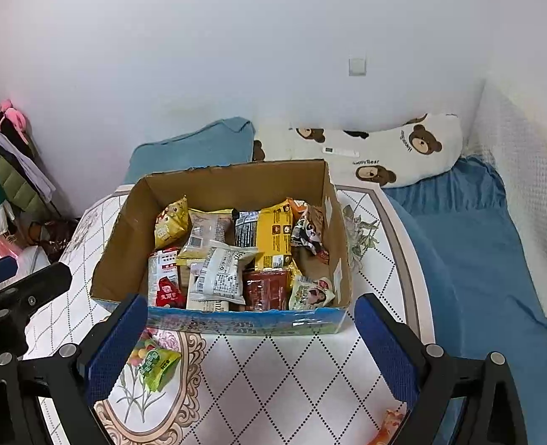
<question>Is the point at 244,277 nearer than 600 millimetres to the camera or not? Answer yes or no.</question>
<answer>Yes.</answer>
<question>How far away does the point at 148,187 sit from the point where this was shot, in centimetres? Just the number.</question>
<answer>43.7</answer>
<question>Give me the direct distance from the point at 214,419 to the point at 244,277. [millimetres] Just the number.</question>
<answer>209</answer>
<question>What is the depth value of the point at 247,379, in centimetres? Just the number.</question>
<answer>29.8</answer>
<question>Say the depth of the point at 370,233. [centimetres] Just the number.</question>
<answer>43.6</answer>
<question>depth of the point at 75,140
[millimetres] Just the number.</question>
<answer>1228</answer>
